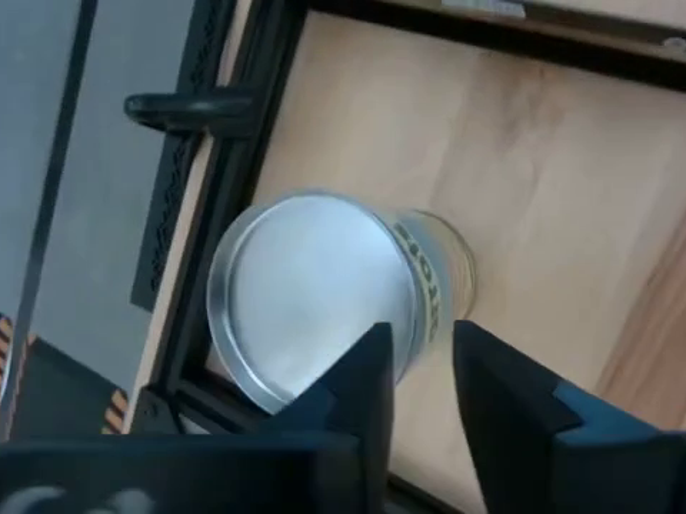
To point right at the silver-topped can, I need to shift 2.3 centimetres left and 1.1 centimetres up.
In camera coordinates, the silver-topped can has a depth of 12.6 centimetres.
